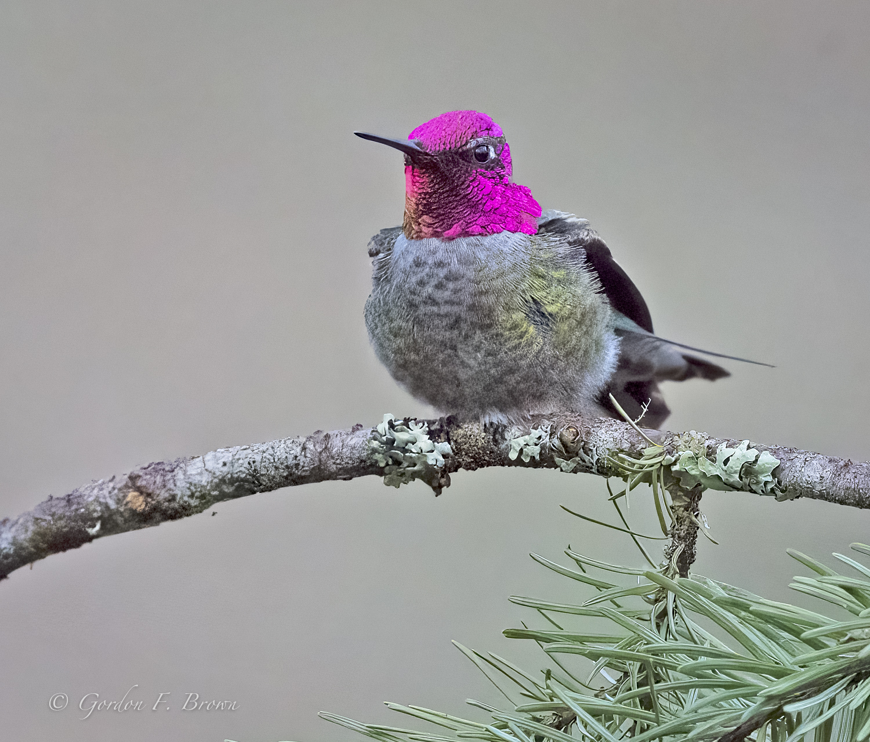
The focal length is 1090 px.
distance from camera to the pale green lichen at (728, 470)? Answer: 15.3cm
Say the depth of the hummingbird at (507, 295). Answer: 18.5cm
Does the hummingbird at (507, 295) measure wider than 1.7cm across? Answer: Yes
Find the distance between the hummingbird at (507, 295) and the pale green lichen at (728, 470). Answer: 5.1cm
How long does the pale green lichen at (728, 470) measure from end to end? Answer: 1.4cm
